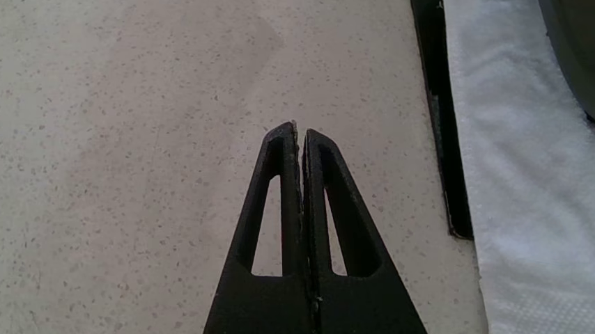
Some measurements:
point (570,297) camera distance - 308 mm.
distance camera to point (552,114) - 369 mm.
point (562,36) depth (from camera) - 347 mm.
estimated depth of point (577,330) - 299 mm.
